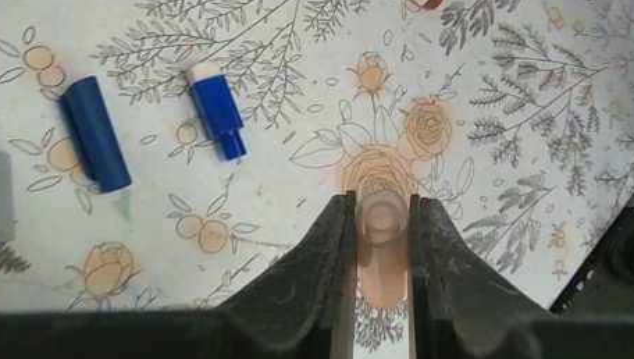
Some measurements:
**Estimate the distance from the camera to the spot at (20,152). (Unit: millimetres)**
about 226 millimeters

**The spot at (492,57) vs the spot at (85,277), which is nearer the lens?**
the spot at (85,277)

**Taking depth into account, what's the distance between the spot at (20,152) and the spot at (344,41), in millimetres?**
about 140 millimeters

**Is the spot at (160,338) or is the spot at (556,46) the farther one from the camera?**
the spot at (556,46)

